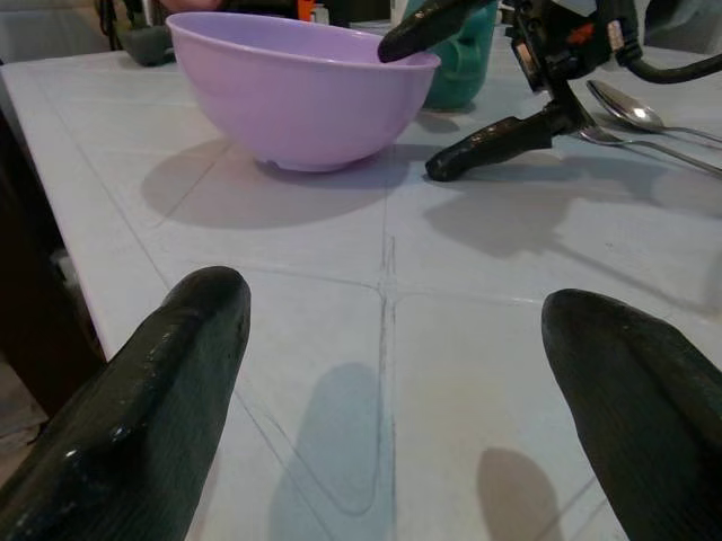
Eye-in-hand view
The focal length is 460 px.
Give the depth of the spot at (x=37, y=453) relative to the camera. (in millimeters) 54 mm.
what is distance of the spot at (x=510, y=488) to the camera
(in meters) 0.125 m.
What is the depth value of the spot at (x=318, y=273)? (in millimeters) 208 mm.
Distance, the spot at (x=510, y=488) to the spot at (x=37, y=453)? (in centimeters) 11.3 cm.
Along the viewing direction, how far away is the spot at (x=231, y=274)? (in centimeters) 9.3 cm.
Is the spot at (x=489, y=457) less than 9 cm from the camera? No.
